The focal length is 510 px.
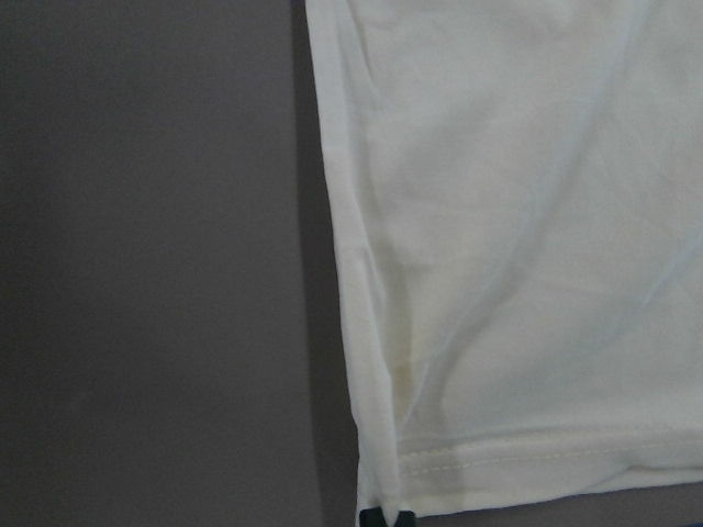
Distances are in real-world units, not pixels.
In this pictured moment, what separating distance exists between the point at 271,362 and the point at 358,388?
0.032m

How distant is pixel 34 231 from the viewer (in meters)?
0.161

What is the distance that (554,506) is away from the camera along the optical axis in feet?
0.583

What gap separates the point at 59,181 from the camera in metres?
0.162

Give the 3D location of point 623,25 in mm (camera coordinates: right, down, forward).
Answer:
(94, -84, 177)

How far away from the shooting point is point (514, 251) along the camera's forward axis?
0.175 metres

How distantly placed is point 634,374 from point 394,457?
0.304ft

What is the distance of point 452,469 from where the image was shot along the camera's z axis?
6.71 inches

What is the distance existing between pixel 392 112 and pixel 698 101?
0.110 metres

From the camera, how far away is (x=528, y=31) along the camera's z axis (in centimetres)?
17.5

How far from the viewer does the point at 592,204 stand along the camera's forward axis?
17.8 centimetres

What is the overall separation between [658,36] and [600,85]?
0.091 ft

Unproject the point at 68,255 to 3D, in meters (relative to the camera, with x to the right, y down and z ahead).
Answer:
(-0.090, -0.004, 0.162)

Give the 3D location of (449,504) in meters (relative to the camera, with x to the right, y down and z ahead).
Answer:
(0.033, 0.080, 0.171)

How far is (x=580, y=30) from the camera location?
17.6 cm

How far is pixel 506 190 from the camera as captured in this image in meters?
0.175

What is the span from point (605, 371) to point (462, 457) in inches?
2.33

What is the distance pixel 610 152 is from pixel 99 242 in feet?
0.574
